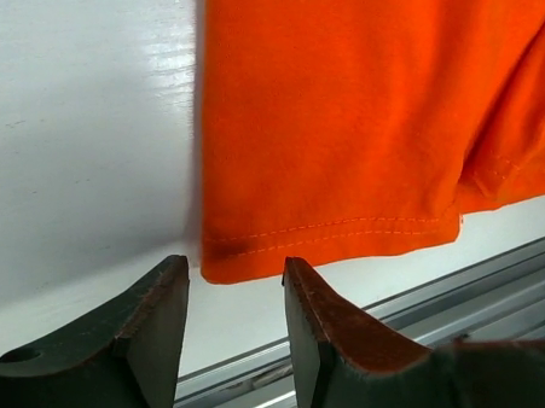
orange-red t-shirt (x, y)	(371, 99)
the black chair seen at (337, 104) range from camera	Black chair not visible.
